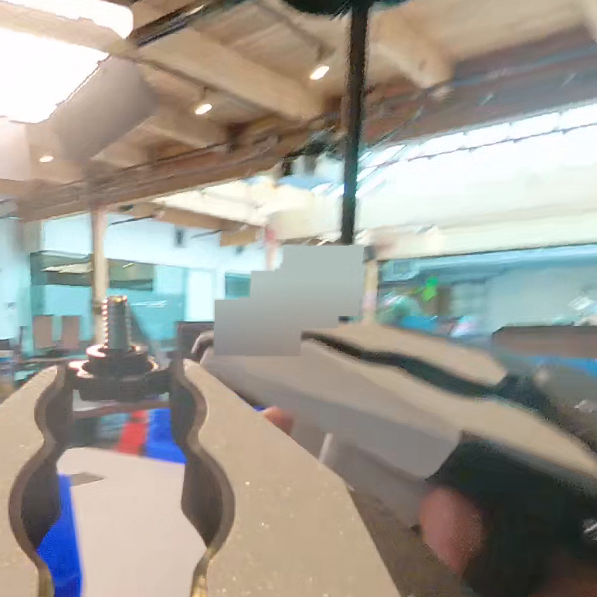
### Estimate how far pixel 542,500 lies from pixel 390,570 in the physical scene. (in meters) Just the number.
0.092

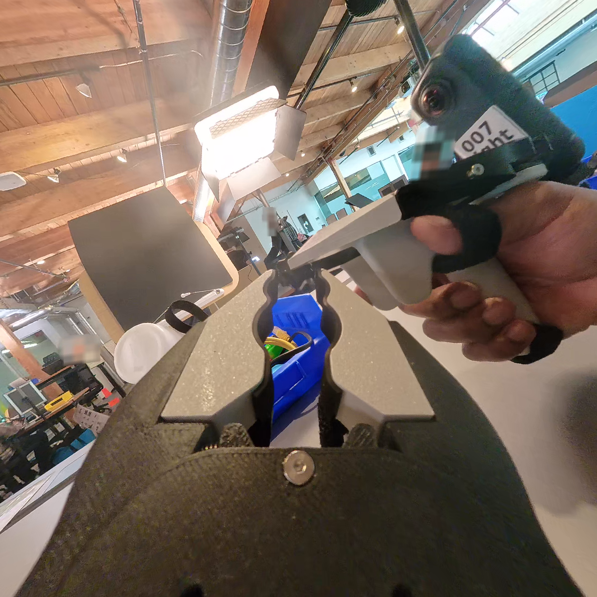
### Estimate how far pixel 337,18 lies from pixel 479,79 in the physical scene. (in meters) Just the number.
4.804

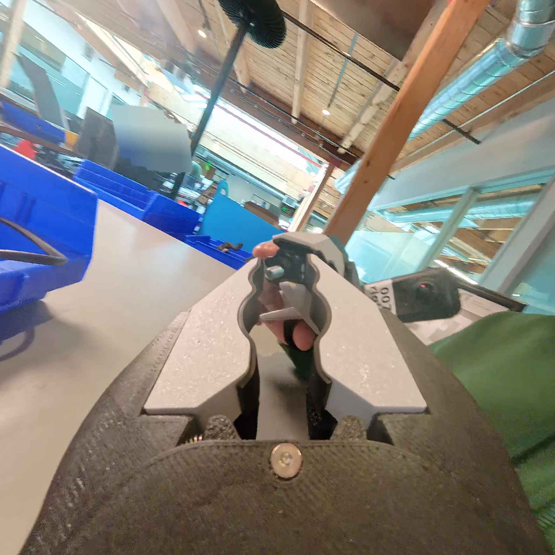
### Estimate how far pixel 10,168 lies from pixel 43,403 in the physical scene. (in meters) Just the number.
0.188

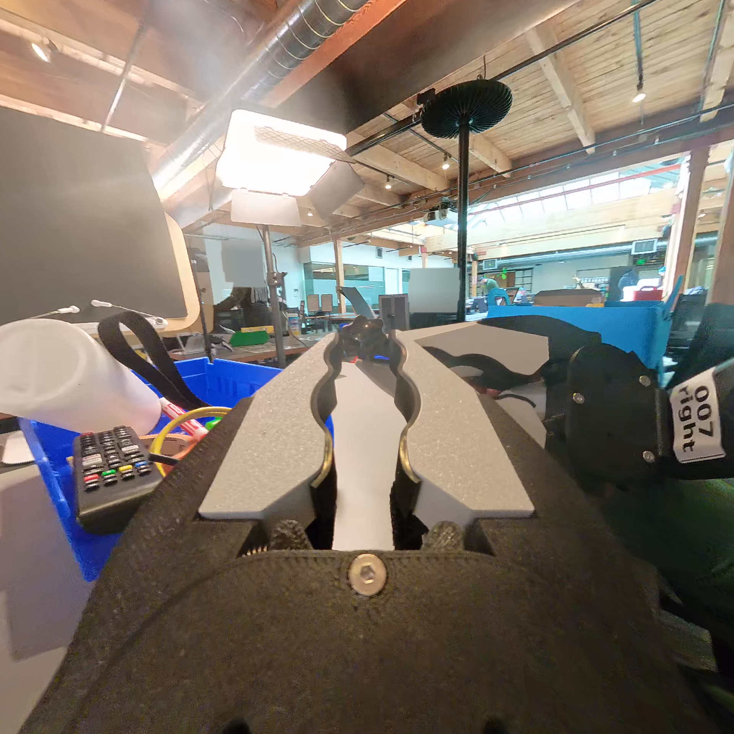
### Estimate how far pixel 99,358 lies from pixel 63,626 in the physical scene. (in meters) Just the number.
0.172

